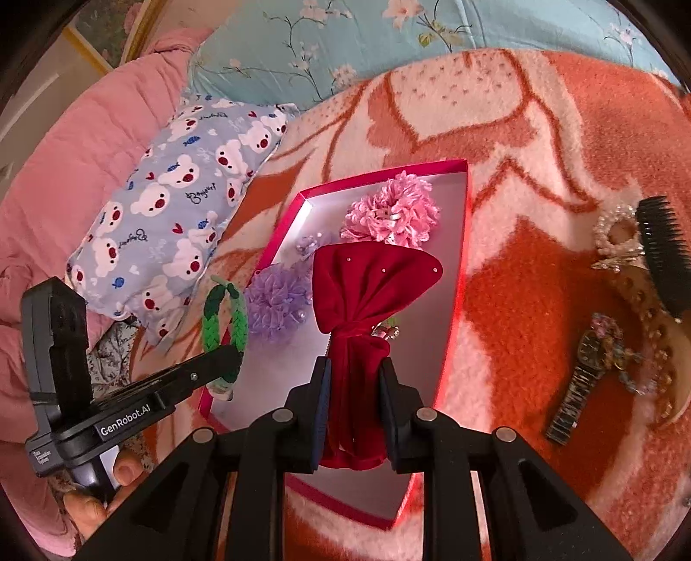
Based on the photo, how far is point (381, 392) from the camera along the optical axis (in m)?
0.10

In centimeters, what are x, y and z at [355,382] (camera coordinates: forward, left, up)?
(11.2, -0.2, -3.8)

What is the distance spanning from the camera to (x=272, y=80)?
0.40 m

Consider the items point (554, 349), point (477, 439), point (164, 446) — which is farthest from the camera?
point (164, 446)

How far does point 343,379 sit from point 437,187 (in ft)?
0.66

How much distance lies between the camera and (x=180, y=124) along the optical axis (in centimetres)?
36.6

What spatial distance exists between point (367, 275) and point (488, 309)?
94 millimetres

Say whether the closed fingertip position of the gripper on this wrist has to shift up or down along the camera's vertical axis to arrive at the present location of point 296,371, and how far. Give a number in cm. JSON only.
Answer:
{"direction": "down", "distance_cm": 2.8}

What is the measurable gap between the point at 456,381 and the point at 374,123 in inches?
14.18

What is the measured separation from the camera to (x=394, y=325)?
0.629ft

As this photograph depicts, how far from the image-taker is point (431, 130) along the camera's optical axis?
0.904ft

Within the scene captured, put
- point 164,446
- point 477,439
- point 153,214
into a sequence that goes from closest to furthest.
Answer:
point 477,439
point 164,446
point 153,214

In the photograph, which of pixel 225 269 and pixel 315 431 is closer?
pixel 315 431

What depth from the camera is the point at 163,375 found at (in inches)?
4.70

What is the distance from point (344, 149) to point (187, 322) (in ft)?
1.21

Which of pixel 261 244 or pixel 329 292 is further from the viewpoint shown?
pixel 261 244

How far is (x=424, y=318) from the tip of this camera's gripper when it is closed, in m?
0.08

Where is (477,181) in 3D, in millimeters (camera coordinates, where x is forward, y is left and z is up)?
(222, -124, 112)

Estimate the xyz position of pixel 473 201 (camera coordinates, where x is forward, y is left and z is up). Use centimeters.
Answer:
(21.5, -11.3, 8.7)

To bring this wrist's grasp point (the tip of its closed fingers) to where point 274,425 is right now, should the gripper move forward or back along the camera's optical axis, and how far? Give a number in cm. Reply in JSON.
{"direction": "back", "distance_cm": 5.6}

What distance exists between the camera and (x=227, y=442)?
0.227 feet

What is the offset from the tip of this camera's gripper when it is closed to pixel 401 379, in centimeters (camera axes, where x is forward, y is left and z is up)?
(4.1, -3.3, -1.9)

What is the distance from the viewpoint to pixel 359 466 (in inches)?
3.86

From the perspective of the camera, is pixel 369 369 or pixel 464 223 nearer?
pixel 369 369

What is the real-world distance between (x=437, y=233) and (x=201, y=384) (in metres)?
0.21

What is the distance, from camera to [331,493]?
5.68 inches

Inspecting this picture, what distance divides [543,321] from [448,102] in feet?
1.01
